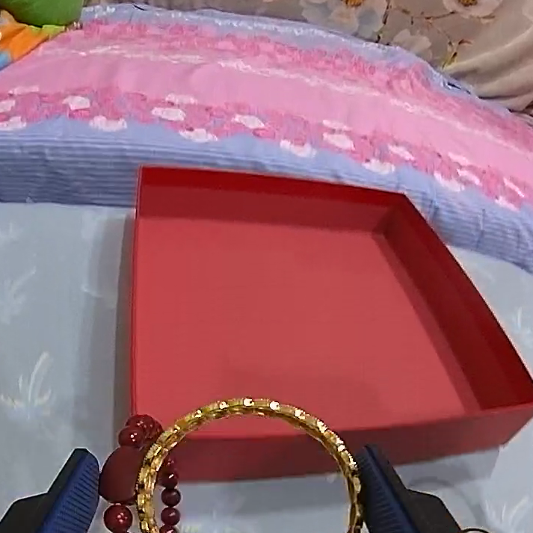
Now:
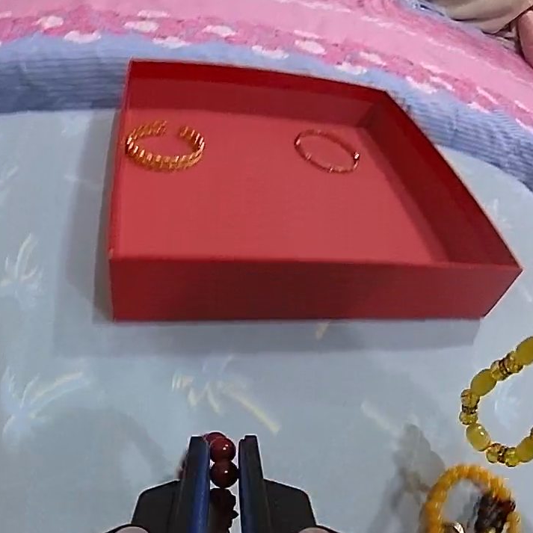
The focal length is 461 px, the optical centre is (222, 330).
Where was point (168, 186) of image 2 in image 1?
[188, 305]
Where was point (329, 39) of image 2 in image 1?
[357, 131]
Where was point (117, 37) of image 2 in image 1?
[143, 126]
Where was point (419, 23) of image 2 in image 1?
[447, 105]
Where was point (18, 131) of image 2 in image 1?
[38, 227]
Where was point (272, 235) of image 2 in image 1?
[291, 365]
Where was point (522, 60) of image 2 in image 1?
out of view
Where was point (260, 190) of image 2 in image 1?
[281, 311]
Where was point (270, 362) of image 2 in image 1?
[281, 508]
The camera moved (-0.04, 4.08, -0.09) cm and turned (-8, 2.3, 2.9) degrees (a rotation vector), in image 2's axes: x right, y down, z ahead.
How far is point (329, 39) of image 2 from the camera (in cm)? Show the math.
In image 1: (357, 131)
Lens distortion: too large to triangulate
Estimated depth ≈ 49.8 cm
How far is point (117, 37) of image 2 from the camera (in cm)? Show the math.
In image 1: (143, 126)
Lens distortion: too large to triangulate
Estimated depth ≈ 38.8 cm
